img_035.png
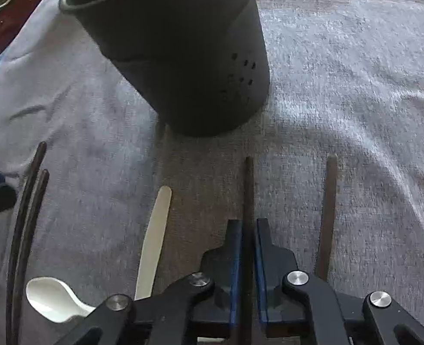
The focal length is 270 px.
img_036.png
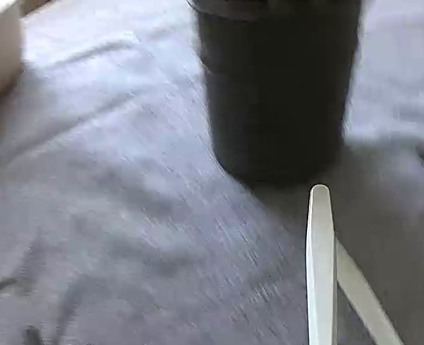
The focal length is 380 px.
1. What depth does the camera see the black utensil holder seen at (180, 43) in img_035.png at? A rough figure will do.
~3 inches.
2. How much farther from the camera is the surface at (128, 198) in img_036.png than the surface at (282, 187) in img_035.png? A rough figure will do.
3 inches.
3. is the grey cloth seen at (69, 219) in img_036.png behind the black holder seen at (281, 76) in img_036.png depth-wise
Yes.
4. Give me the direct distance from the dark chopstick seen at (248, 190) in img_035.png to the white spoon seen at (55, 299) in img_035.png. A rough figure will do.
~6 inches.
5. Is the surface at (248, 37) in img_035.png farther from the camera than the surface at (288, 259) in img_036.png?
No.
